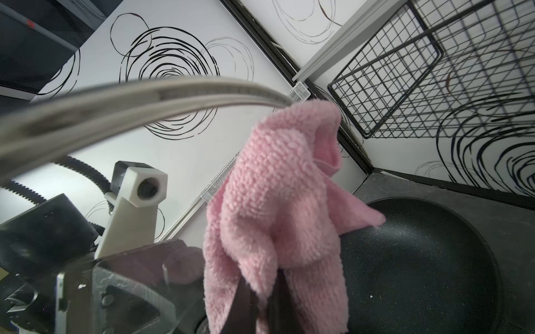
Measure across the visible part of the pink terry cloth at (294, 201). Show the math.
Actual size ≈ 7.5 cm
Edges: (294, 105), (294, 302)
Size in pixels = 302 - 105 = 197 px
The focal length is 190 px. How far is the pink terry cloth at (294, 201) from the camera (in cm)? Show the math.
Distance = focal length · actual size / size in pixels = 190 · 7.5 / 197 = 7.2 cm
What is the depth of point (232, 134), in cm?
64.8
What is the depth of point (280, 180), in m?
0.066
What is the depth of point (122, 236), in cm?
17.8
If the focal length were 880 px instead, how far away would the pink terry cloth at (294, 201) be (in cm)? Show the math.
Distance = focal length · actual size / size in pixels = 880 · 7.5 / 197 = 33.5 cm
